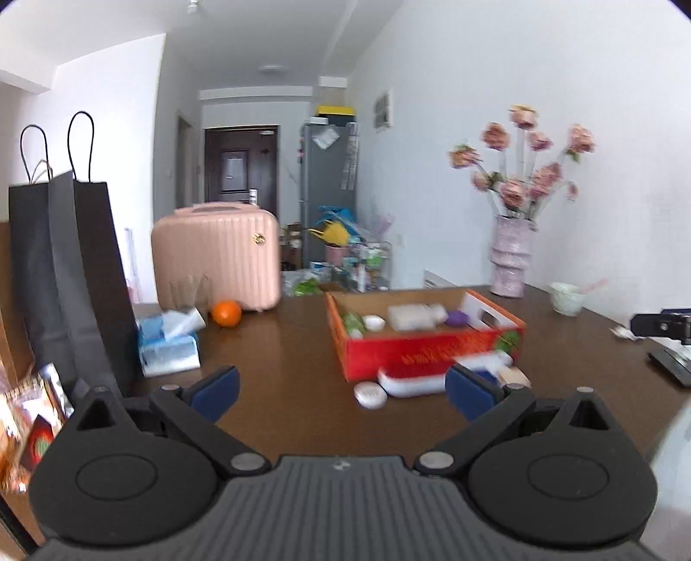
<question>Tell me if the white cap at (370,394) is wider than 3 inches.
A) No B) Yes</question>
<answer>A</answer>
<question>How far is the box at (404,353) to the white cap at (370,394)?
A) 1.5 inches B) 3.3 inches C) 2.2 inches</question>
<answer>B</answer>
<question>Checking: how far is the white cap at (370,394) from my camera right now?
A) 16.9 inches B) 26.6 inches</question>
<answer>A</answer>
<question>Depth estimate for the box at (404,353), please.
A) 18.6 inches B) 36.9 inches C) 26.2 inches</question>
<answer>A</answer>
